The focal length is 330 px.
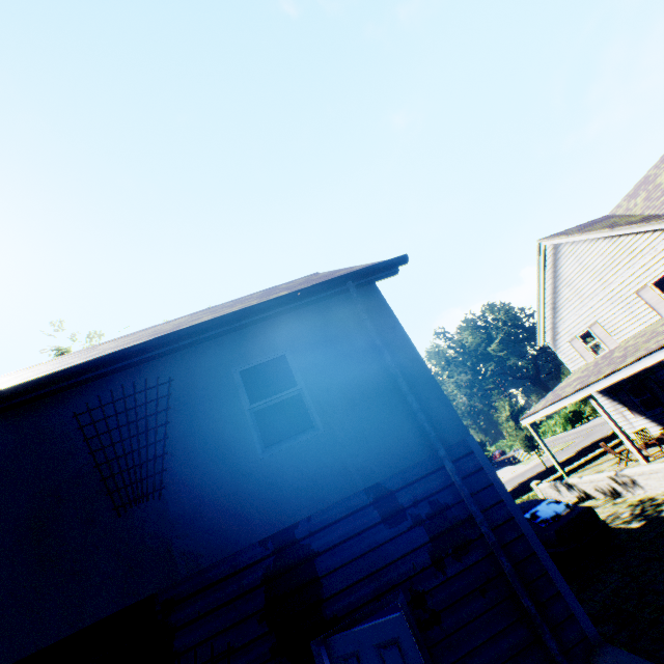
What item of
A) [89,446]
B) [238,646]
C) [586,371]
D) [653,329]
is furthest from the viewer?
[586,371]

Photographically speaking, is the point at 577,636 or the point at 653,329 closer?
the point at 577,636

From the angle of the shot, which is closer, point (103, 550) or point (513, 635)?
point (513, 635)

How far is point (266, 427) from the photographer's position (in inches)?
568

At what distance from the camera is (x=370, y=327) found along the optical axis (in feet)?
19.6

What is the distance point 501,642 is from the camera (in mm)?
3996

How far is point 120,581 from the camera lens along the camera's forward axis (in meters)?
4.20

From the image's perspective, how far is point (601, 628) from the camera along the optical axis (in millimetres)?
6480

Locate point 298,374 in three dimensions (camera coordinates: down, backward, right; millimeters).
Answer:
(712, -5629, -572)

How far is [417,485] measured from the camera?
15.9 feet

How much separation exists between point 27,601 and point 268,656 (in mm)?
3045

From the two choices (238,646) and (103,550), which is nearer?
(238,646)

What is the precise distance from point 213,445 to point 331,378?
6.92 feet

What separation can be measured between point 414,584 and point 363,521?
0.94 meters

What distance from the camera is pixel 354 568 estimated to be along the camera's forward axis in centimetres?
432

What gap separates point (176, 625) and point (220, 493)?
4.80 feet

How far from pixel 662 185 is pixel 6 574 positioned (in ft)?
83.2

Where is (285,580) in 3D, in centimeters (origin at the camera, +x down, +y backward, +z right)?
(318, -425, -59)

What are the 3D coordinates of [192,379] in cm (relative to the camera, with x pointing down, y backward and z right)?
(79, -556, -234)

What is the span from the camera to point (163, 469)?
4836 mm

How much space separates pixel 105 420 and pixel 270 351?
2737mm

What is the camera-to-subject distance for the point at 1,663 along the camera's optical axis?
381cm

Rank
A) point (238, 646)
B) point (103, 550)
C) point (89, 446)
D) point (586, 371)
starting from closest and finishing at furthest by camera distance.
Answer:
1. point (238, 646)
2. point (103, 550)
3. point (89, 446)
4. point (586, 371)
